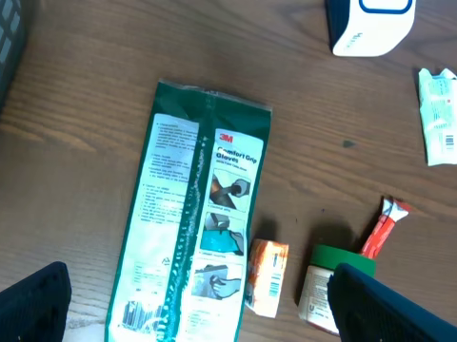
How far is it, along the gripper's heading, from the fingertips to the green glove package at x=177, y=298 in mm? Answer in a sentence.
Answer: It's 152 mm.
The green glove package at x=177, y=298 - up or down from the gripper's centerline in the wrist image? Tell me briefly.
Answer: Down, in its own frame.
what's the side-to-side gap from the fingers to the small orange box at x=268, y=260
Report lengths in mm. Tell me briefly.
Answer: For the small orange box: 74 mm to the right.
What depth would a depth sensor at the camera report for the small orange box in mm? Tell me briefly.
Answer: Looks like 321 mm.
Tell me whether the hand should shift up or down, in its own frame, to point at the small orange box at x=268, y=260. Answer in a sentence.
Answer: In the end effector's frame, pointing straight at the small orange box at x=268, y=260 requires the gripper to move down.
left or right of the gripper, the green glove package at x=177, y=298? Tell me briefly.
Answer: Left, no doubt.
